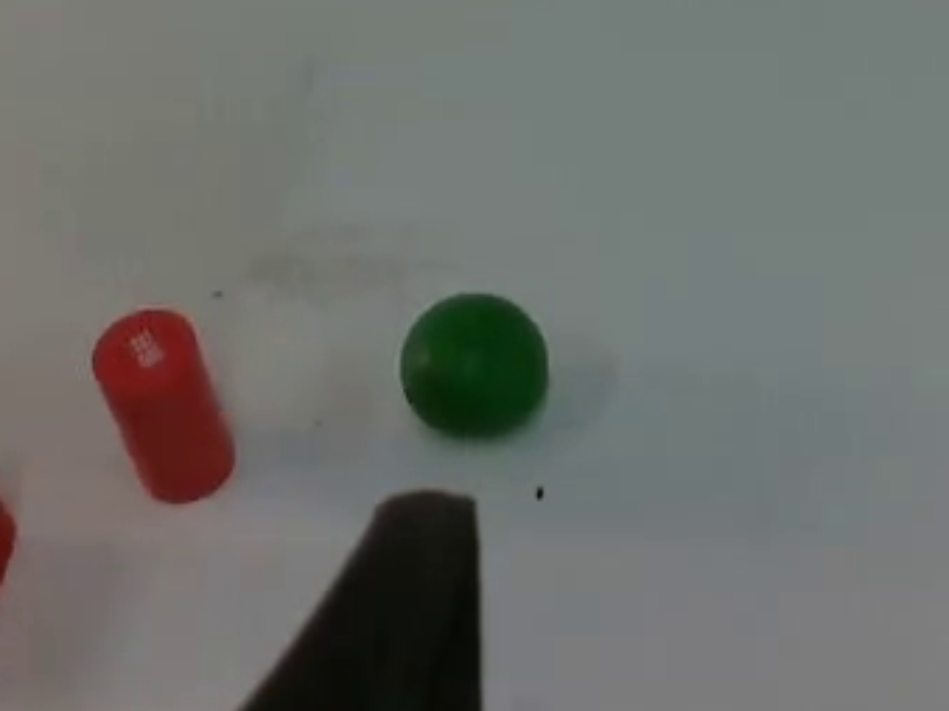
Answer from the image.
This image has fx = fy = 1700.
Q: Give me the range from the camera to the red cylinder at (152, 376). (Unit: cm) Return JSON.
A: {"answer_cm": 46.6}
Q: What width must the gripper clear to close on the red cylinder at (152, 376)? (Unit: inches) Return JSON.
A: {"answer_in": 1.1}
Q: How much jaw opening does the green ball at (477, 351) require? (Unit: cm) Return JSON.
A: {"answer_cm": 4.3}
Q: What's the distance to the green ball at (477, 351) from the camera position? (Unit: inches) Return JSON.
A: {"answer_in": 19.4}
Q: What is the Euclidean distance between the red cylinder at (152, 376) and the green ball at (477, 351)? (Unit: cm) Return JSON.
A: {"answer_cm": 9.1}
